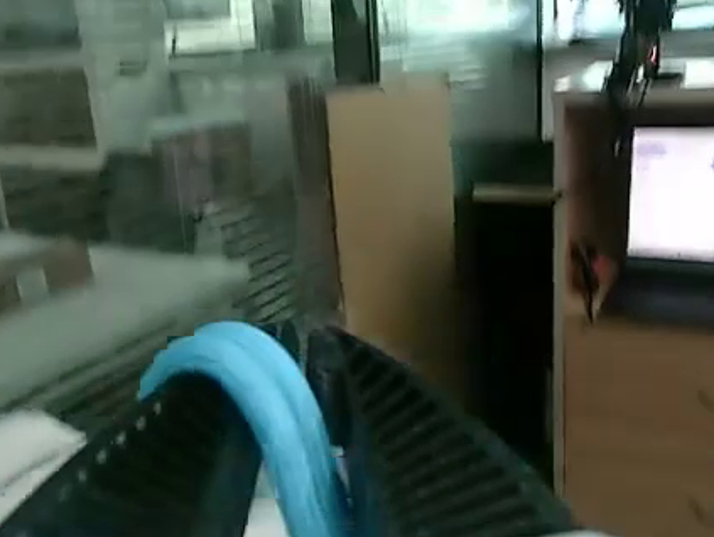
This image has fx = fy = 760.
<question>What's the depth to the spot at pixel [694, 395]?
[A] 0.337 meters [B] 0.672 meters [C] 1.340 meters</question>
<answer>C</answer>
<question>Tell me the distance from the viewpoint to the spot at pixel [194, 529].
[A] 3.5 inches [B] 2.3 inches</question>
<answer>A</answer>
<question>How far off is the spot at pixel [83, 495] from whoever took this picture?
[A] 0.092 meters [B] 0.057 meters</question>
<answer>A</answer>
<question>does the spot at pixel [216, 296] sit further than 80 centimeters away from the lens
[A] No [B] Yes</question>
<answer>B</answer>
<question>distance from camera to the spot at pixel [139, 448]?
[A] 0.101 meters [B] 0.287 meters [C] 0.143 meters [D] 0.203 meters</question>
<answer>A</answer>
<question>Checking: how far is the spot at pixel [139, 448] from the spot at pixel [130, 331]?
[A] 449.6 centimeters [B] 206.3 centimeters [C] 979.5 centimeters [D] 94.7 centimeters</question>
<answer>D</answer>
